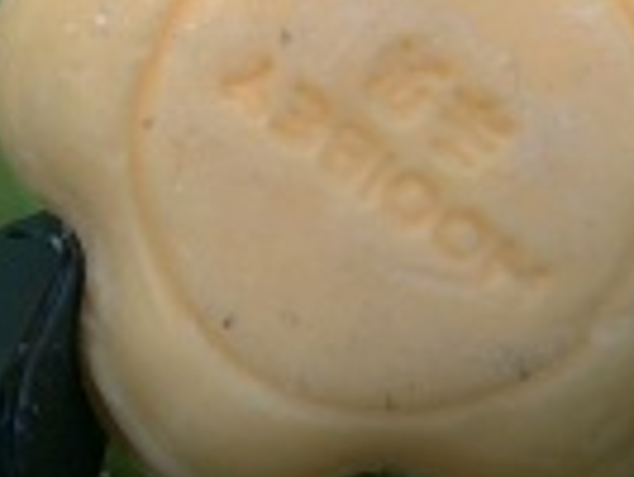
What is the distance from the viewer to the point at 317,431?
6.9 cm

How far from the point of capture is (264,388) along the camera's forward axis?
0.07 metres

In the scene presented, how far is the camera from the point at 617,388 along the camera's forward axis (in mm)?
71

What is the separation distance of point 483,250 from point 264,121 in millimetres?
17

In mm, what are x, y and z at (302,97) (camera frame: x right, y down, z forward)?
(-1, -9, 66)

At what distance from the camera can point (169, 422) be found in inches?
2.81

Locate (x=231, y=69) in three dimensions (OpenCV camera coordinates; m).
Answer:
(-0.005, -0.011, 0.065)

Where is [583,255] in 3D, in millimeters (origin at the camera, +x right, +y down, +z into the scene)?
(17, 1, 68)

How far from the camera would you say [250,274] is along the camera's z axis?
0.07 m

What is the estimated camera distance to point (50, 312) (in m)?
0.08

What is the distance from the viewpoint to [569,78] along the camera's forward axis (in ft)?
0.22

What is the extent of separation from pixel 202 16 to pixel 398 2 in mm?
12

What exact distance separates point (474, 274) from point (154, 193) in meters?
0.02

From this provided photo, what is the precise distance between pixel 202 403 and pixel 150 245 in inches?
0.44

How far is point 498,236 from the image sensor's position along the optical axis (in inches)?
2.68

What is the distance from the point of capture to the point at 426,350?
0.225 feet
